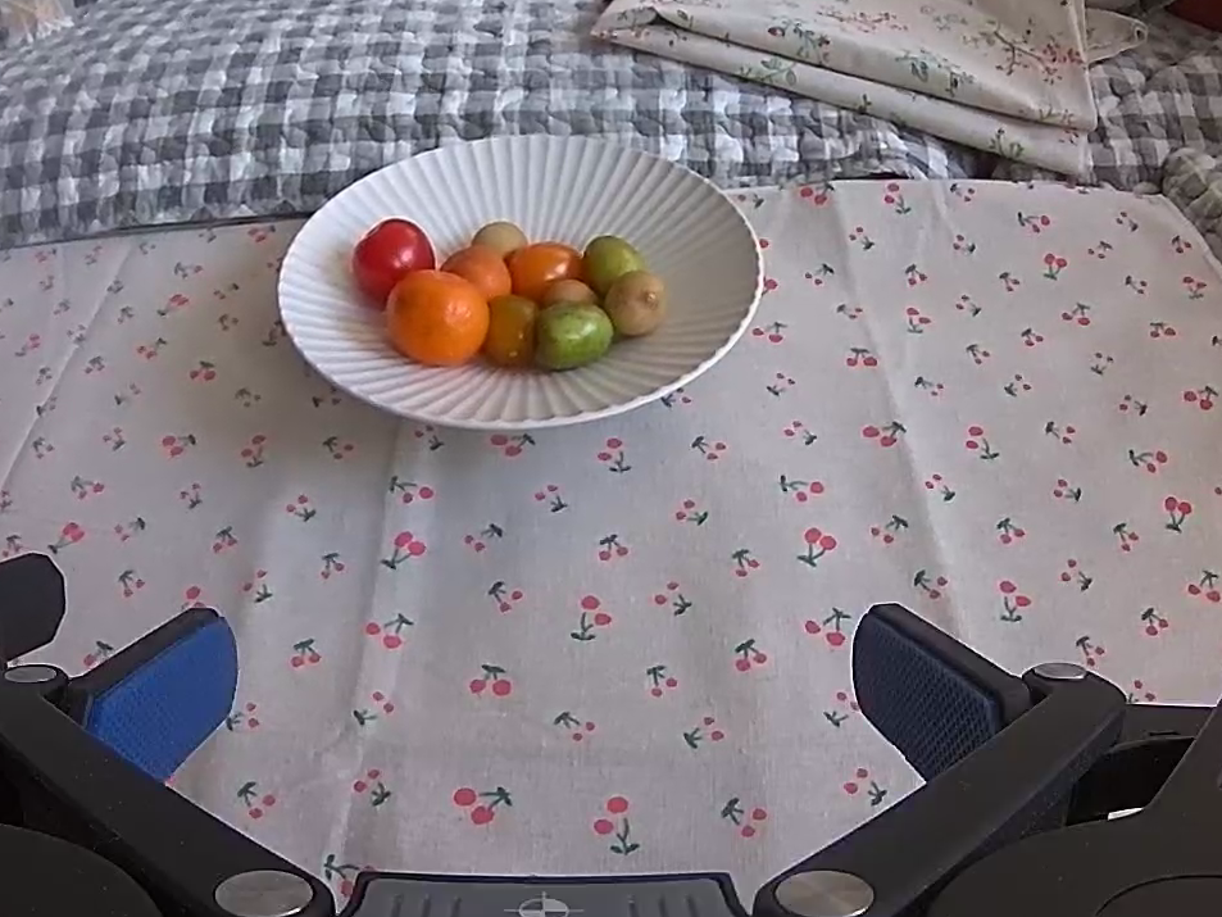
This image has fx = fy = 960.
- If the green fruit seen at (x=577, y=335) tows the red tomato seen at (x=391, y=248) behind it, which way is the pair heading in the image, left or right?
- Right.
- If the cherry-print cloth seen at (x=1004, y=409) were shoved to the right across the picture, would it head toward the middle or the edge?
- The edge.
- Trimming one side off the image so that the part of the cherry-print cloth seen at (x=1004, y=409) is cut out, which side goes, the right or left?
- Right.
- A robot computes the horizontal offset from the green fruit seen at (x=577, y=335) to the red tomato seen at (x=391, y=248) in image pixels, with x increasing rightward. Is that offset negative or positive?
- Negative.
